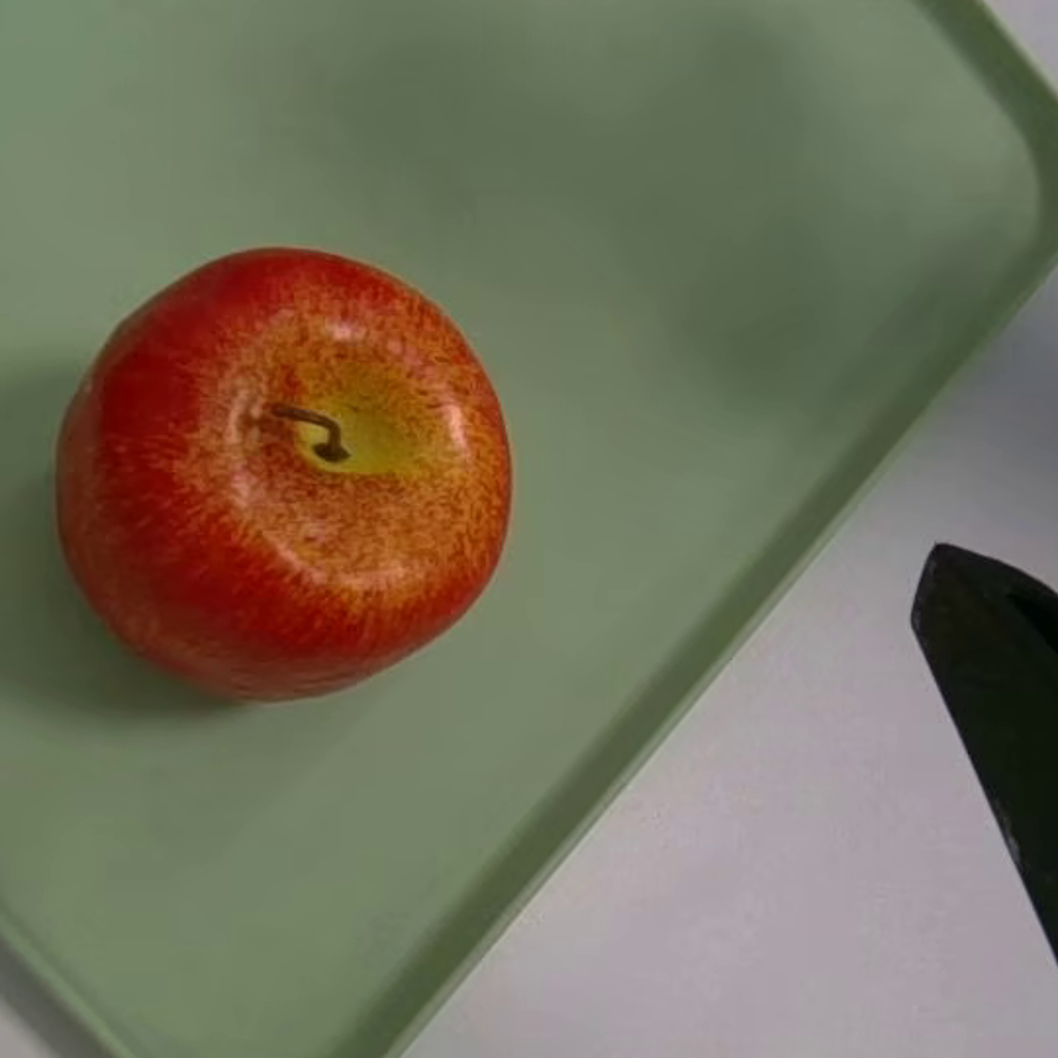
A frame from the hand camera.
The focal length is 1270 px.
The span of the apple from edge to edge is 7.8 cm.
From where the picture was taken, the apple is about 19.9 cm away.
